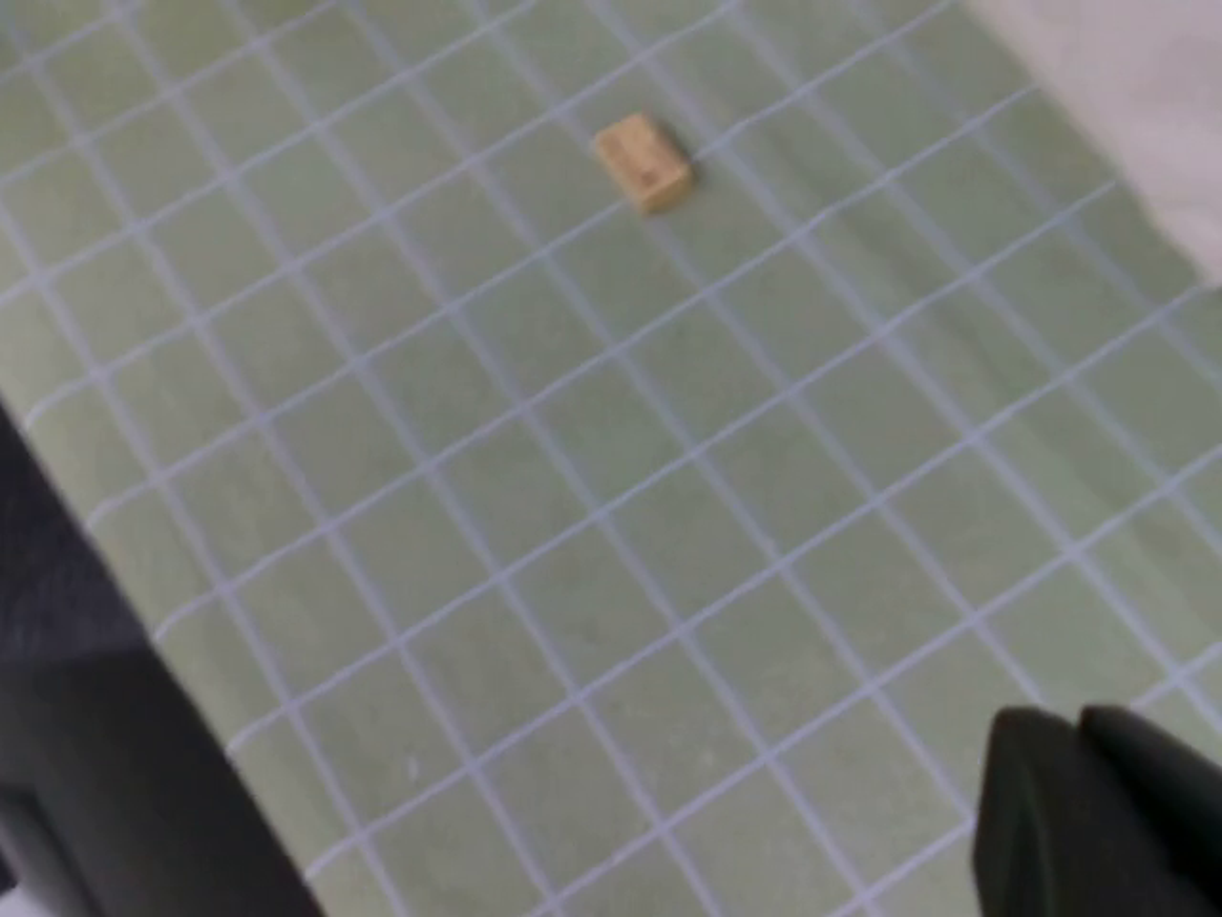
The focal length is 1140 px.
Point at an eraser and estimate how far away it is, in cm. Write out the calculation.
Position in the image: (646, 161)
Edge pixels: (619, 121), (676, 203)
Span in the image = sqrt((676 - 619)^2 + (203 - 121)^2) = 100 px
Physical span: about 3.9 cm
Depth = focal length * physical span / span in the image = 1140 * 3.9 / 100 = 44.5 cm
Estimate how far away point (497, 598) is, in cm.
38.0
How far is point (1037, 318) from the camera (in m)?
0.404
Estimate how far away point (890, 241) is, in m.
0.414
